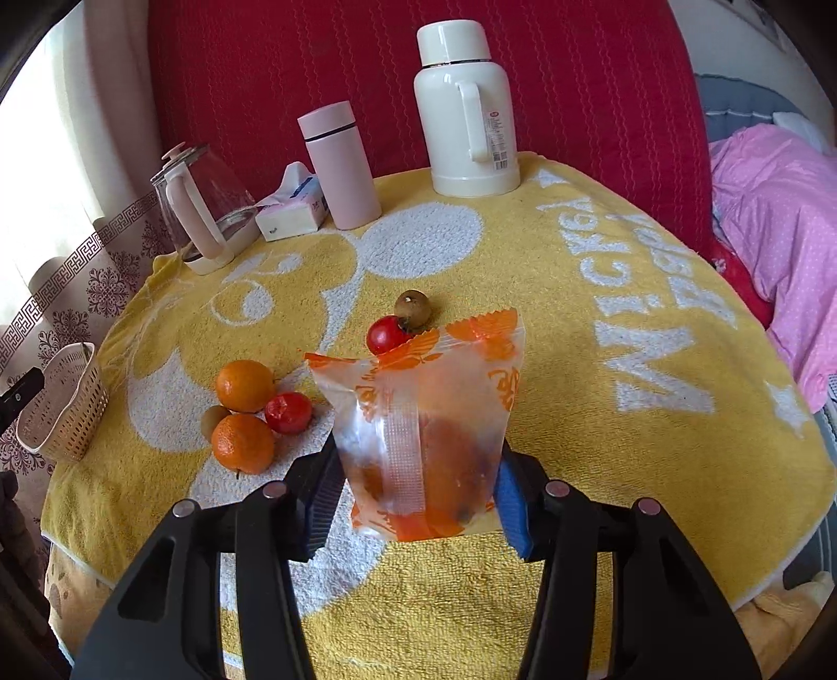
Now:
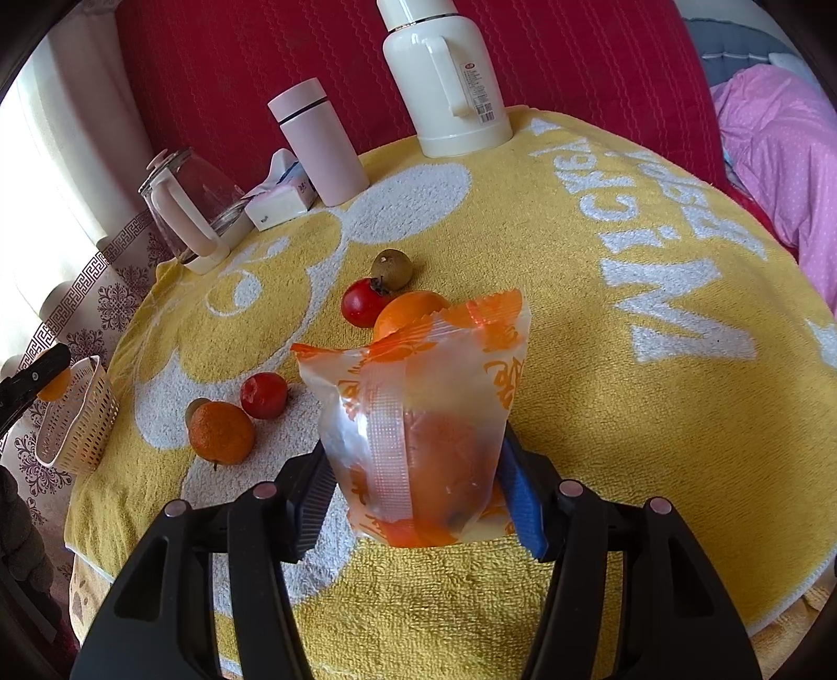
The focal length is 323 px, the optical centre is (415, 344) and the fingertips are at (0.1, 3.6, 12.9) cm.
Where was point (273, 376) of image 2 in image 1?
[299, 395]
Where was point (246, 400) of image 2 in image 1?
[272, 416]
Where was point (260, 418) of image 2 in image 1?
[281, 433]
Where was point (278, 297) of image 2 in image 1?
[292, 315]
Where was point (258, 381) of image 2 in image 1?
[287, 400]
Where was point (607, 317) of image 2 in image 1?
[597, 373]
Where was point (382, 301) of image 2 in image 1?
[406, 338]
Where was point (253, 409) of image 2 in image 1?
[277, 424]
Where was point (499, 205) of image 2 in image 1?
[508, 258]
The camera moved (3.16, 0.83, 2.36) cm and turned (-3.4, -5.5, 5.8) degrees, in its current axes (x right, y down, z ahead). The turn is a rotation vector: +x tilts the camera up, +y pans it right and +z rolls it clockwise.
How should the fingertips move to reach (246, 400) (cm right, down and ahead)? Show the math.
Same point in image 1: (272, 416)
Lens distortion: too large to triangulate
Depth ≈ 16.2 cm
Right of the camera ≈ -9.6 cm
Down from the camera ≈ 3.2 cm
From the fingertips = (right, down, depth) − fingertips = (-9.6, 3.2, 16.2) − (0.1, 3.6, 12.9) = (-9.7, -0.4, 3.3) cm
Is that point where the fingertips would close? no
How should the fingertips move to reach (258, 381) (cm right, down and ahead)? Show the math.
Same point in image 1: (287, 400)
Lens distortion: too large to triangulate
Depth ≈ 16.4 cm
Right of the camera ≈ -8.8 cm
Down from the camera ≈ 2.1 cm
From the fingertips = (right, down, depth) − fingertips = (-8.8, 2.1, 16.4) − (0.1, 3.6, 12.9) = (-8.9, -1.5, 3.5) cm
Is that point where the fingertips would close? no
